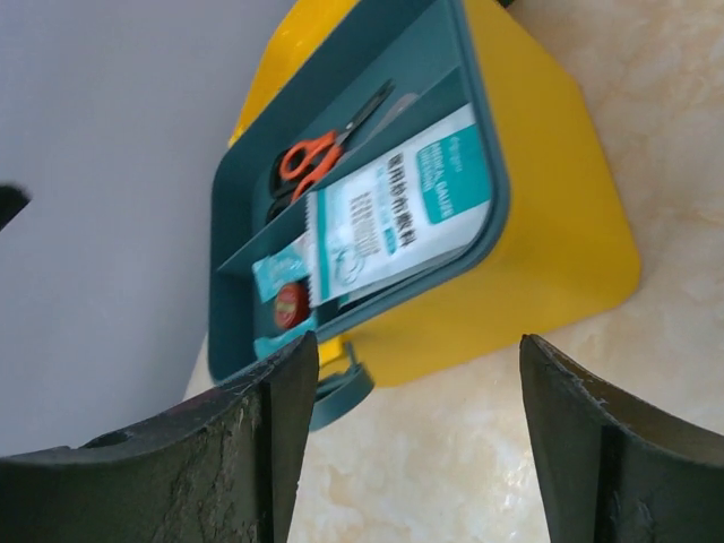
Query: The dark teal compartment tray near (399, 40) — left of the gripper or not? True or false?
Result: true
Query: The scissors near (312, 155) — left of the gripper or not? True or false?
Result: true
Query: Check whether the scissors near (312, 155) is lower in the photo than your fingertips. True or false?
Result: False.
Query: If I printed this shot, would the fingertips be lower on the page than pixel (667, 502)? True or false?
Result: False.
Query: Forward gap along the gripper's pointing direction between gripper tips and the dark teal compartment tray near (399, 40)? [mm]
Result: 168 mm more.
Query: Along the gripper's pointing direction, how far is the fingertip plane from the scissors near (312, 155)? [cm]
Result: The scissors near (312, 155): 15.1 cm.
